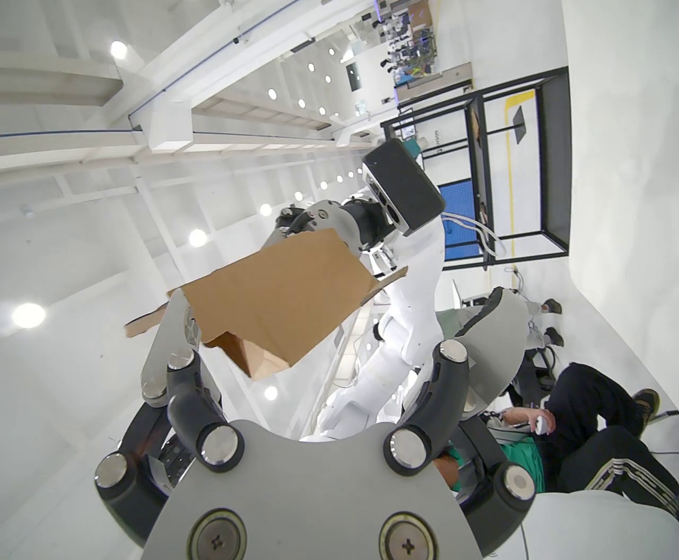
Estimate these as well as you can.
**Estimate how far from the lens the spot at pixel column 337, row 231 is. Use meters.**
0.252m

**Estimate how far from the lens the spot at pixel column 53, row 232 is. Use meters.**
2.630m

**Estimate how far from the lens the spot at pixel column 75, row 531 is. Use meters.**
2.370m

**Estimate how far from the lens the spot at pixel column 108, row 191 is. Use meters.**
2.992m

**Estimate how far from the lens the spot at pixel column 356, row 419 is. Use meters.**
0.548m

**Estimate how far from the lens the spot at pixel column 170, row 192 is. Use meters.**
3.525m

